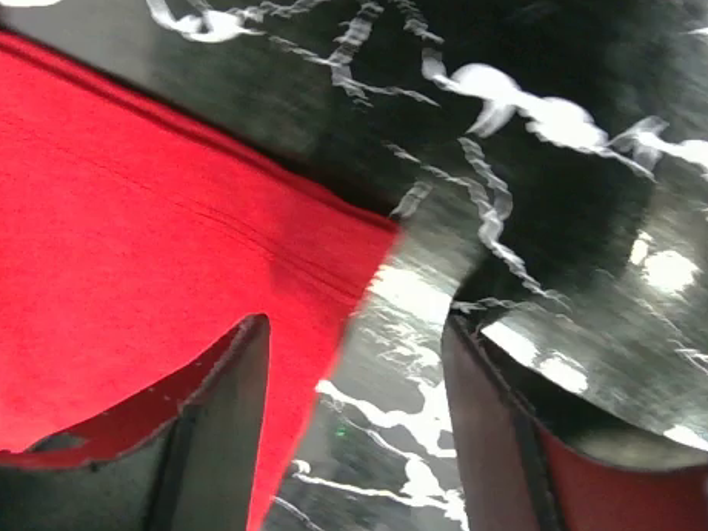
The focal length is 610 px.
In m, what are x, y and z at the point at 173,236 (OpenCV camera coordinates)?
(-0.048, -0.008, 0.160)

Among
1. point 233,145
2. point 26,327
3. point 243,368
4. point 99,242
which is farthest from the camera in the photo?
point 26,327

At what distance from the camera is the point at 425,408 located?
0.565 feet

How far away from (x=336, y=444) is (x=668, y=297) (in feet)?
0.37

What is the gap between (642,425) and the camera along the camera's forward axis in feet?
0.49

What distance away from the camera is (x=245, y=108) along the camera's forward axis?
0.13 meters

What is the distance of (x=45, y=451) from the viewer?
0.229 feet

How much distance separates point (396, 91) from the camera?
11.9cm

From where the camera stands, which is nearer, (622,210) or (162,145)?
(622,210)

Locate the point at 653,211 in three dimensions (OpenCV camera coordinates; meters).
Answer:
(0.059, -0.011, 0.117)

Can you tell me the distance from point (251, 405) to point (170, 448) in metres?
0.05

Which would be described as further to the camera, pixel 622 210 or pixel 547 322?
pixel 547 322

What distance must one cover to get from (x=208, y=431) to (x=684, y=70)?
0.10m

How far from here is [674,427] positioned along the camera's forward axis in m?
0.15

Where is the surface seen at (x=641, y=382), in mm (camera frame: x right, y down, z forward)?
(68, 28, 142)

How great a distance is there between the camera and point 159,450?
0.238ft

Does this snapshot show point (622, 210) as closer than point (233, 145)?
Yes

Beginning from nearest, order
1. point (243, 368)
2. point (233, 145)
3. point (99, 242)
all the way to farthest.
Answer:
1. point (243, 368)
2. point (233, 145)
3. point (99, 242)

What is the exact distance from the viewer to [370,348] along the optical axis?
16.5 cm

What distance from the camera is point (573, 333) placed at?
14.0cm

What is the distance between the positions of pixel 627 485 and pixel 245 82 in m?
0.11

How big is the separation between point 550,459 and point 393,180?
7.7cm
